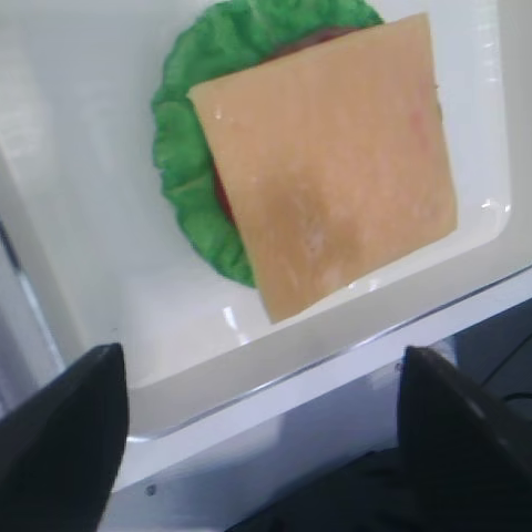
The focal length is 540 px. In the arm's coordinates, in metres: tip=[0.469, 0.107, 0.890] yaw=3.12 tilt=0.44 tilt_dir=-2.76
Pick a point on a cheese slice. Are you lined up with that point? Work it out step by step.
Cheese slice: pixel (324, 135)
Where the gripper would land: (150, 259)
Error right in the picture: about 0.049 m
Error up in the picture: about 0.050 m
Picture right, in the arm's axes = (cos(yaw), sin(yaw)) = (cos(3.12), sin(3.12)) = (-1.000, 0.022)
Picture up, in the arm's axes = (-sin(yaw), cos(yaw)) = (-0.022, -1.000)
Move = error right * picture right + error up * picture up = 0.049 * (-1.000, 0.022) + 0.050 * (-0.022, -1.000) = (-0.050, -0.049) m
Goal = tip + move = (0.469, 0.107) + (-0.050, -0.049) = (0.419, 0.058) m
Length of the move = sqrt((-0.050)^2 + (-0.049)^2) = 0.070 m
Lined up (within 0.02 m)? 0.070 >= 0.02, so no
